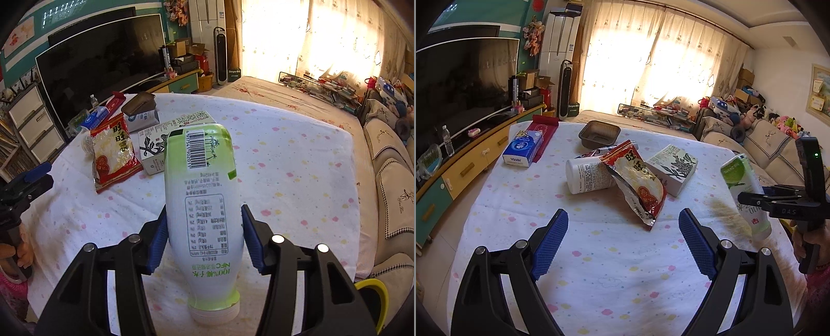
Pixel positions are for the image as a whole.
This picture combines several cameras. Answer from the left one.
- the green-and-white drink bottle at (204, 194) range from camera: 96 mm
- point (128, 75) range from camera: 1415 mm
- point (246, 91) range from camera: 1661 mm
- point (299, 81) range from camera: 1750 mm
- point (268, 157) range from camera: 216 mm
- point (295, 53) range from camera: 1674 mm
